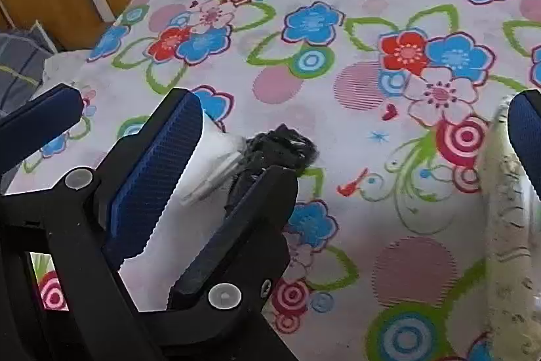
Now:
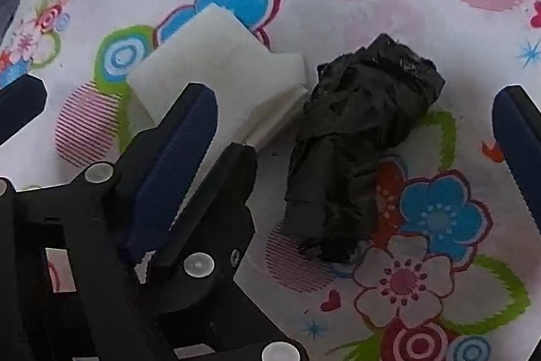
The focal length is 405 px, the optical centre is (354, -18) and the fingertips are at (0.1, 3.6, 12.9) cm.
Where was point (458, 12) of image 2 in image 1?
[336, 111]
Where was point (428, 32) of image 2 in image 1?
[316, 124]
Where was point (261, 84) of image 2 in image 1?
[217, 149]
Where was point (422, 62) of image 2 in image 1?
[304, 140]
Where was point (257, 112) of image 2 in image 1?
[213, 163]
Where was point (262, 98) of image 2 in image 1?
[216, 156]
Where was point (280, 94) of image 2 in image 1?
[226, 154]
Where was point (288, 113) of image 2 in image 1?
[227, 166]
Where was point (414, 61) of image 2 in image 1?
[298, 139]
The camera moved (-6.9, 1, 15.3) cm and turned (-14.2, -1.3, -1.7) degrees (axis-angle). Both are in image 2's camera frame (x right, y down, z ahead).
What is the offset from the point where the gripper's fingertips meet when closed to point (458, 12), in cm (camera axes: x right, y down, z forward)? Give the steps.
Match in image 1: (336, 111)
Lens distortion: small
With the camera's turn undone = (336, 111) rotated by (14.2, 1.3, 1.7) degrees = (344, 6)
Shift in x = 344 - 458 = -114 px
Pixels from centre = 344 - 354 = -10 px
Depth = (focal length × move right - pixels from centre × move ahead) / shift = (405 × (-6.9) - (-10) × 15.3) / (-114) = (-2794.5 - (-153)) / (-114) = -2641.5 / (-114) = 23.2 cm
Right of the camera ≈ 6.1 cm
Down from the camera ≈ 1.8 cm
Offset = (right, down, depth) - fingertips = (6.1, 1.8, 23.2) - (0.1, 3.6, 12.9) = (6.0, -1.8, 10.3) cm
If I closed now, would that point be between the fingertips? no
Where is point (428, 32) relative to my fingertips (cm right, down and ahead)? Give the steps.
Match in image 1: (316, 124)
Lens distortion: small
With the camera's turn undone = (316, 124) rotated by (14.2, 1.3, 1.7) degrees = (325, 17)
Shift in x = 325 - 428 = -103 px
Pixels from centre = 325 - 354 = -29 px
Depth = (focal length × move right - pixels from centre × move ahead) / shift = (405 × (-6.9) - (-29) × 15.3) / (-103) = (-2794.5 - (-443.7)) / (-103) = -2350.8 / (-103) = 22.8 cm
Right of the camera = (x - centre x) × depth / focal length = (428 - 354) × 22.8 / 405 = 4.2 cm
Down from the camera = (y - centre y) × depth / focal length = (32 - (-18)) × 22.8 / 405 = 2.8 cm
Offset = (right, down, depth) - fingertips = (4.2, 2.8, 22.8) - (0.1, 3.6, 12.9) = (4.1, -0.8, 9.9) cm
If I closed now, would that point be between the fingertips? no
